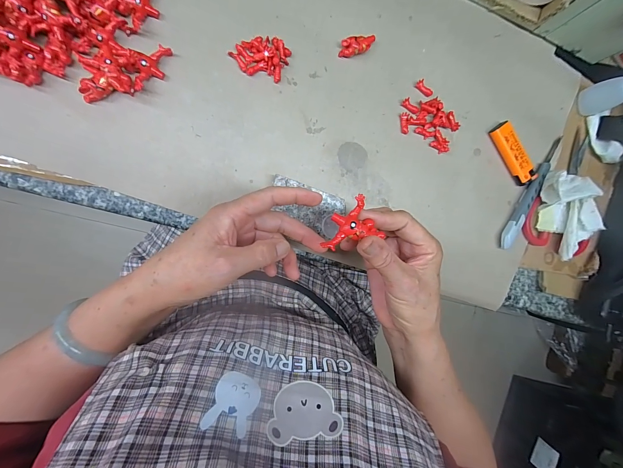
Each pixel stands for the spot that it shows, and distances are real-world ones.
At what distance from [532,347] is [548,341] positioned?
0.082m

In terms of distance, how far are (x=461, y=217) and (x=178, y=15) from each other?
38.8cm

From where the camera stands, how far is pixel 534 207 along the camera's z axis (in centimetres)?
34.4

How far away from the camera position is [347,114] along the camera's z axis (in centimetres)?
31.3

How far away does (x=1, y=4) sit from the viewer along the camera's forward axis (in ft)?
0.752

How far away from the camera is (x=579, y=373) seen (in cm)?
119.8

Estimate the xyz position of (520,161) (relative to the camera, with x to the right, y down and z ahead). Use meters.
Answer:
(0.255, -0.089, 0.335)

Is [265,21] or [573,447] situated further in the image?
[573,447]

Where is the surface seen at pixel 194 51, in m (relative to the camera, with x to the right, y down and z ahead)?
(-0.121, -0.188, 0.283)

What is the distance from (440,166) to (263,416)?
31.6cm

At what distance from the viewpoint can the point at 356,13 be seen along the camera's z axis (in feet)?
1.015

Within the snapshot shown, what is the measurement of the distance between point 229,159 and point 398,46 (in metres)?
0.236

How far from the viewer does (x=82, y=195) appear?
27.8 cm

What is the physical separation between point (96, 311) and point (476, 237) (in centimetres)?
40.0

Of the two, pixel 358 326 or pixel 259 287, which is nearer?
pixel 259 287

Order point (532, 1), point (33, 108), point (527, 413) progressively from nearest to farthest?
1. point (33, 108)
2. point (532, 1)
3. point (527, 413)

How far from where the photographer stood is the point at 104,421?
161 millimetres

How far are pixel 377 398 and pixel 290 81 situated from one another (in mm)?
318

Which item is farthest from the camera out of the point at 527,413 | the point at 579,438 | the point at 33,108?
the point at 527,413

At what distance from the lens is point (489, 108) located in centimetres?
34.3

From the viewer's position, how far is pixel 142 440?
0.157m

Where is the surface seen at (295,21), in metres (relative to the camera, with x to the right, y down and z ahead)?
(-0.017, -0.230, 0.297)

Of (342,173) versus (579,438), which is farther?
(579,438)
